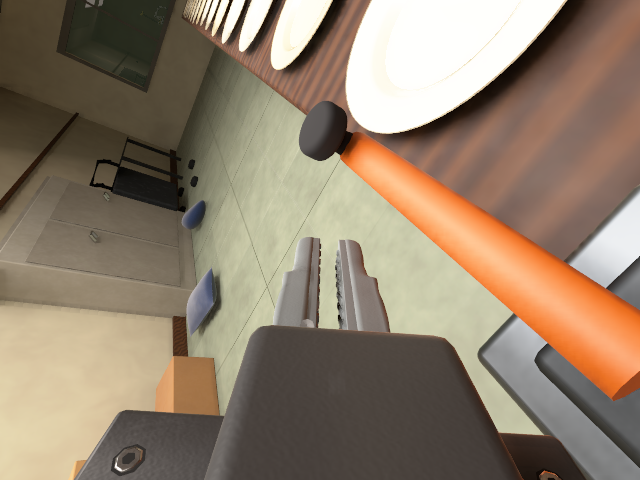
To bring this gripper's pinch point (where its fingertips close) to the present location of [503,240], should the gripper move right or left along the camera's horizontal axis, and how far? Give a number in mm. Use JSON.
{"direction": "right", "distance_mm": 51}

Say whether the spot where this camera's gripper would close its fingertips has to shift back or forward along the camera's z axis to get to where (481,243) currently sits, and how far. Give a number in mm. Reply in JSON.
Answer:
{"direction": "back", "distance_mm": 67}

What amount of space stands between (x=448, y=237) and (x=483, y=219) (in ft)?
0.040

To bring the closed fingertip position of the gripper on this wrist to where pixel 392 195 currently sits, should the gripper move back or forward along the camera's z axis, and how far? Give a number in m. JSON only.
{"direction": "back", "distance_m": 0.029}

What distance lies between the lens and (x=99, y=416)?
7.862ft

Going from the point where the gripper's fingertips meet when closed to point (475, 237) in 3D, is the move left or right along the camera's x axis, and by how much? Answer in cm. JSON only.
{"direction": "right", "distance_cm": 4.5}

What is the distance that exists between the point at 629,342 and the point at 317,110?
0.149m

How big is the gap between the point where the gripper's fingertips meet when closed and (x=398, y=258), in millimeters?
1192

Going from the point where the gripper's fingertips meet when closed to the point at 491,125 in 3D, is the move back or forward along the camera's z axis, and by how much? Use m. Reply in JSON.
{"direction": "forward", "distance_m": 0.078}

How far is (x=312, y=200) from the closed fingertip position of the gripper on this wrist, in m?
1.833

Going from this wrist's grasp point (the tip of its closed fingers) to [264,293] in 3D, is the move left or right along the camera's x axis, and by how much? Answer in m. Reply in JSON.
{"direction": "left", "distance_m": 0.380}

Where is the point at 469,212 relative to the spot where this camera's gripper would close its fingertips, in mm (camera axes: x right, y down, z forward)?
(47, -16, -58)

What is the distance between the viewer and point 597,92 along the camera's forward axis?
195 millimetres

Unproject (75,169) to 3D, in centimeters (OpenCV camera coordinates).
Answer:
(-373.1, -107.6, 494.4)

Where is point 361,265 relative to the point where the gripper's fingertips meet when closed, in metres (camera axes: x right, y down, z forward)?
(0.014, 0.004, -0.028)

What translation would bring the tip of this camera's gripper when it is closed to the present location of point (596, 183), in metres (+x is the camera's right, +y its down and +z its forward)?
(0.153, -0.039, 0.016)

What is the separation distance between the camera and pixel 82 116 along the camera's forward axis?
21.810 ft

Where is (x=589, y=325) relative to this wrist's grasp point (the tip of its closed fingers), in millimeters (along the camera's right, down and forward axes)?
(58, 13, -93)

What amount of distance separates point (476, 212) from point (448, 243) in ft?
0.045

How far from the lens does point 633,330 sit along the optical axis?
0.071m
